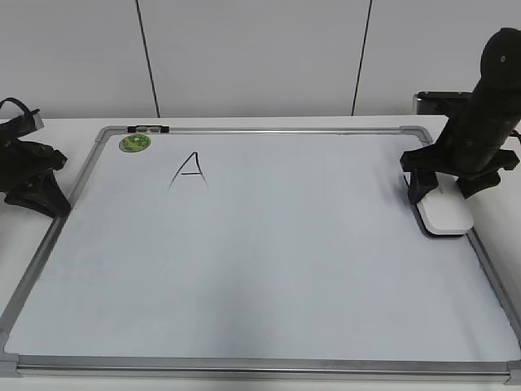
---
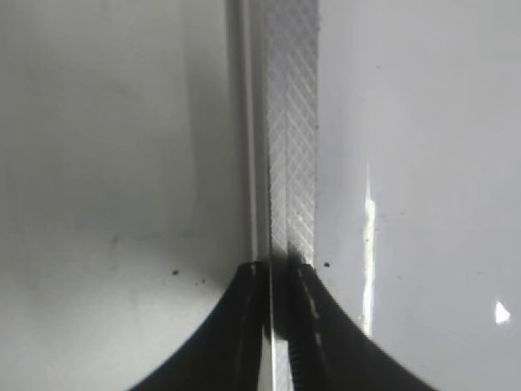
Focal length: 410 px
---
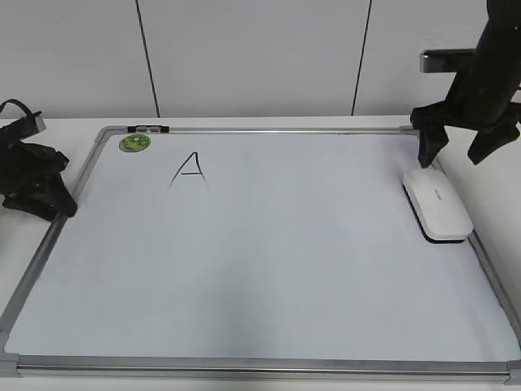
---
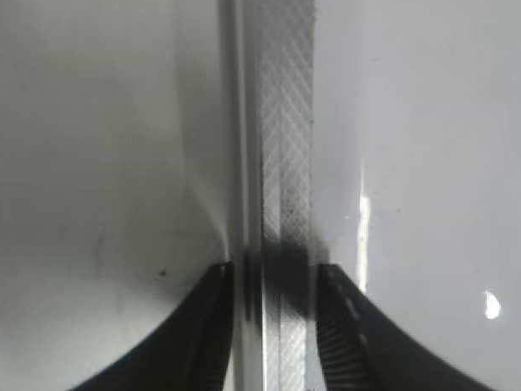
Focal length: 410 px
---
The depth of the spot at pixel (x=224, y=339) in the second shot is 8.2 cm.
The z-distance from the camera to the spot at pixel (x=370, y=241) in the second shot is 13.1 cm.
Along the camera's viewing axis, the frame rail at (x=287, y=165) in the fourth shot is 10.6 cm out.
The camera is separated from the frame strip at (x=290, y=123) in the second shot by 10.3 cm.
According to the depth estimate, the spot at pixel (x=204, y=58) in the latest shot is 9.8 cm from the camera.
